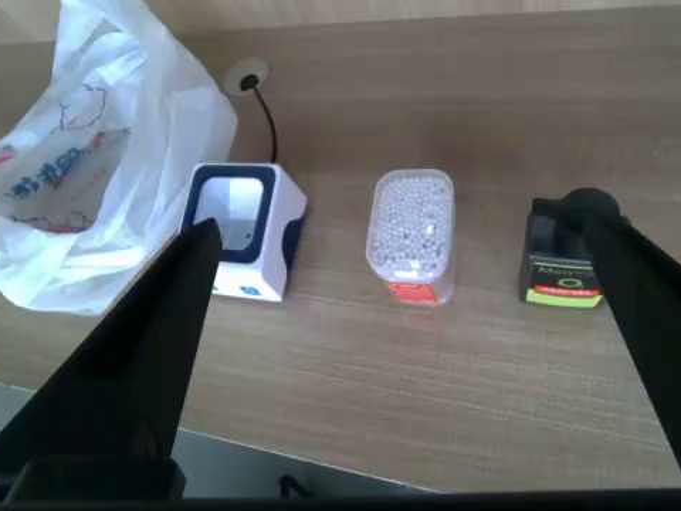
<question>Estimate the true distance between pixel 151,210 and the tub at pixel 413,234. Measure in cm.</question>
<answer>around 24.4 cm</answer>
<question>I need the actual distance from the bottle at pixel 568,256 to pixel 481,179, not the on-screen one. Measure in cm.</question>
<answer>around 17.6 cm</answer>
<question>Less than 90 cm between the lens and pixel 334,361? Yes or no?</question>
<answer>yes</answer>
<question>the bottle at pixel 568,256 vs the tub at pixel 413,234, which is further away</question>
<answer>the tub</answer>
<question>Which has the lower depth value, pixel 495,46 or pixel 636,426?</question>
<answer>pixel 636,426</answer>
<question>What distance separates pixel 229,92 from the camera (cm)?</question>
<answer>around 58.6 cm</answer>
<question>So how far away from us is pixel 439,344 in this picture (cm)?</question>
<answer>around 38.6 cm</answer>
